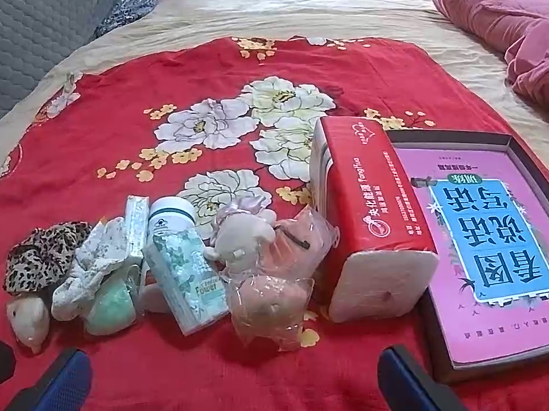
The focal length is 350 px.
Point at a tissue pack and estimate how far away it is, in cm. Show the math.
Position in the image: (186, 277)
Edge pixels: (164, 233), (210, 323)
Size in the image = √((210 − 164)² + (323 − 233)²) = 101 px
True size ≈ 7.6 cm
Distance = focal length × true size / size in the image = 350 × 7.6 / 101 = 26.3 cm
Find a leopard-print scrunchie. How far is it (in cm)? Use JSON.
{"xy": [44, 257], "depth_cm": 29.0}
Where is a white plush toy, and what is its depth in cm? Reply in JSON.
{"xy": [31, 317], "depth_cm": 26.6}
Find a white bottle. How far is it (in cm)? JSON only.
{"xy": [171, 214], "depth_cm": 32.9}
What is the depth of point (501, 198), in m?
0.329
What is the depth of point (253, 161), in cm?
42.1
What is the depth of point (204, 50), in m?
0.662
